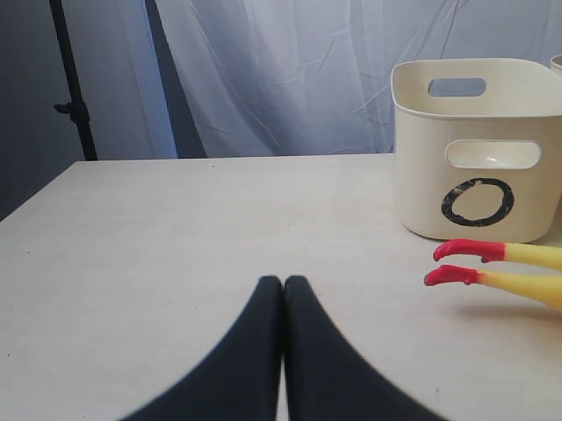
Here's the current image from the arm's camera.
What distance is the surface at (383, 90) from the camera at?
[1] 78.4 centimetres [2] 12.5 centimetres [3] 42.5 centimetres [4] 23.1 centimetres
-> [1]
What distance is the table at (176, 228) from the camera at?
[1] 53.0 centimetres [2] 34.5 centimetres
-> [1]
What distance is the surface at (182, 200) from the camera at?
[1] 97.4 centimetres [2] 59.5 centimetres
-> [2]
